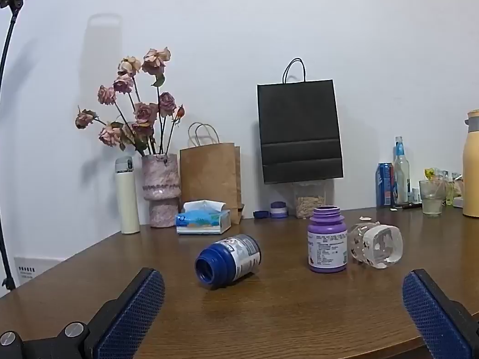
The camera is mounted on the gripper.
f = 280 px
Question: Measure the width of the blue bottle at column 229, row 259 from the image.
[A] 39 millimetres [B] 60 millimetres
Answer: B

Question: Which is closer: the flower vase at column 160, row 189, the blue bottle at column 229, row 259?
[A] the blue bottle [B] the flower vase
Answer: A

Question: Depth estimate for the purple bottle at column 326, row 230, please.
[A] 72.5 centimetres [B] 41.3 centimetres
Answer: B

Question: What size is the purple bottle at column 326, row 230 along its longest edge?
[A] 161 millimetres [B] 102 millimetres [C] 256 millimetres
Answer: B

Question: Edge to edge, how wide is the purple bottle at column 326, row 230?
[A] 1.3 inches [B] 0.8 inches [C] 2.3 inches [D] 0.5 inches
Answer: C

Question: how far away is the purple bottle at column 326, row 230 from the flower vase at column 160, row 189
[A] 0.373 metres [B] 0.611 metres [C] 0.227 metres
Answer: B

